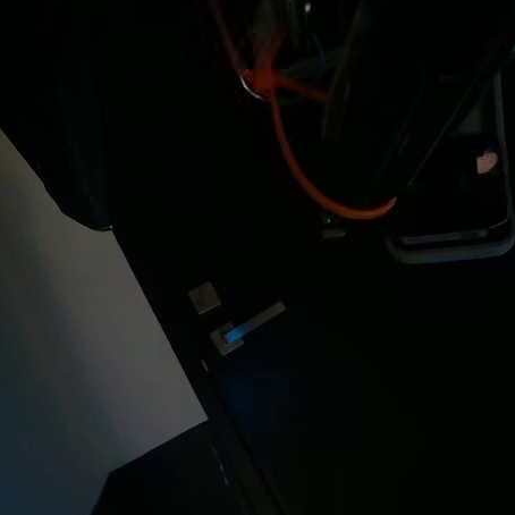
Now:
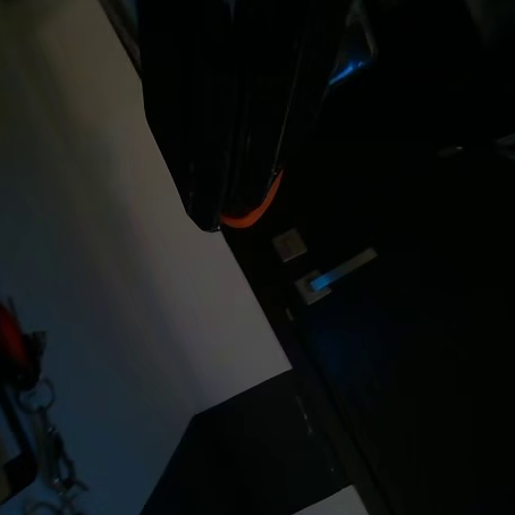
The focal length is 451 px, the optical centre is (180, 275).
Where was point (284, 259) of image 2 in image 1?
[199, 311]
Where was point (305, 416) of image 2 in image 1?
[221, 467]
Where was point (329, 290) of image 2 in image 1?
[242, 342]
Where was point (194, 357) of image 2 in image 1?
[111, 412]
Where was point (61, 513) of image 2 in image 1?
out of view
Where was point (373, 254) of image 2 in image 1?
[282, 308]
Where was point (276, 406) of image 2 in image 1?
[193, 458]
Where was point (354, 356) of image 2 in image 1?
[266, 405]
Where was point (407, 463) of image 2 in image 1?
[316, 507]
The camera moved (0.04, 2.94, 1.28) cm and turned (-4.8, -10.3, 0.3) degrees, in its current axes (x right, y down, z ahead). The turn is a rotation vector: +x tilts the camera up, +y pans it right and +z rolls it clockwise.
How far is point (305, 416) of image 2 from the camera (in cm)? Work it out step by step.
Match in image 1: (221, 467)
Lens distortion: small
Without the rotation = (221, 467) rotated by (4.8, 10.3, -0.3) degrees = (303, 429)
Parallax in y = 429 - 416 = 13 px
Pixels from centre = 429 - 275 = 154 px
Depth = (focal length · move down - pixels from centre · move ahead) / parallax = (451 · 2.94 - 154 · 1.28) / 13 = (1325.94 - 197.12) / 13 = 1128.82 / 13 = 86.8 cm
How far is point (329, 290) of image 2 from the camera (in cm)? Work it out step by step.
Match in image 1: (242, 342)
Lens distortion: small
Without the rotation = (242, 342) rotated by (4.8, 10.3, -0.3) degrees = (327, 305)
Parallax in y = 305 - 290 = 15 px
Pixels from centre = 305 - 275 = 30 px
Depth = (focal length · move down - pixels from centre · move ahead) / parallax = (451 · 2.94 - 30 · 1.28) / 15 = (1325.94 - 38.4) / 15 = 1287.54 / 15 = 85.8 cm
